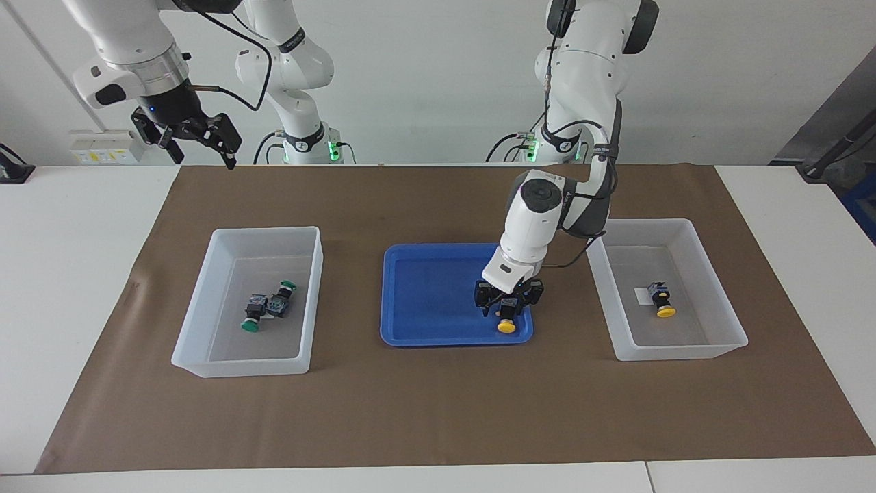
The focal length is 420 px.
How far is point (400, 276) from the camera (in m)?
1.01
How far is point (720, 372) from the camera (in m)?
0.90
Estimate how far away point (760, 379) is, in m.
0.89
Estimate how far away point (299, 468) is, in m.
0.77
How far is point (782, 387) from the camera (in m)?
0.89
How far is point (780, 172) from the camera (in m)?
1.26
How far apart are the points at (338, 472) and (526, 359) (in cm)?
43.2
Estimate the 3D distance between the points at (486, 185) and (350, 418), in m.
0.71
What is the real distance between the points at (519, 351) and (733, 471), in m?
0.44
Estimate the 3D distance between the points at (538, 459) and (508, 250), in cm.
39.9
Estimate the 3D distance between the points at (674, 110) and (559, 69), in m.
1.45
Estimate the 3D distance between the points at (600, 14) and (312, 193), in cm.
81.4
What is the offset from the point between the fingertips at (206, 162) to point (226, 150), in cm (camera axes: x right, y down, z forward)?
5.7, -1.0, -4.3
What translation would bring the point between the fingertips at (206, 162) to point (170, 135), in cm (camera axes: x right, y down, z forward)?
-1.3, -2.6, -7.6
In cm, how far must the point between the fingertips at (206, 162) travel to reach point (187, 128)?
9.3
